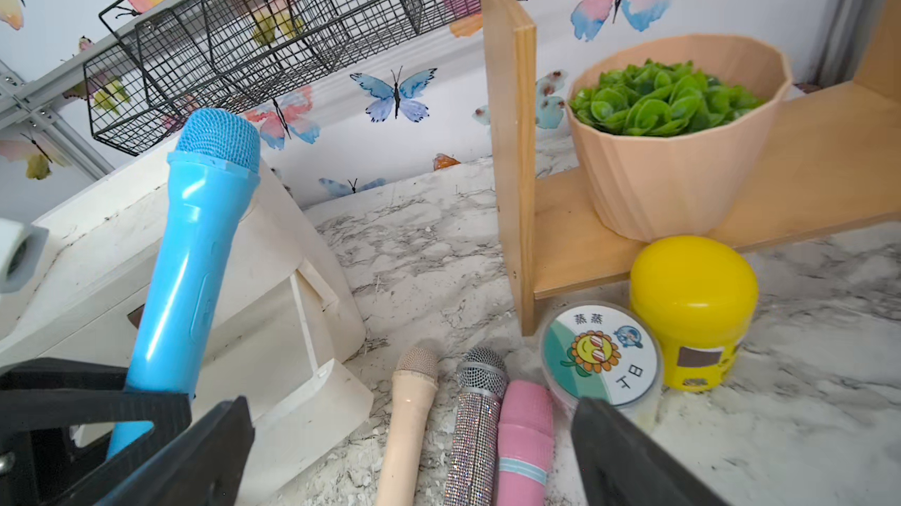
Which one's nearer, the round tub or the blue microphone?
It's the blue microphone.
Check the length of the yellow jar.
I'd guess 12.0 cm.
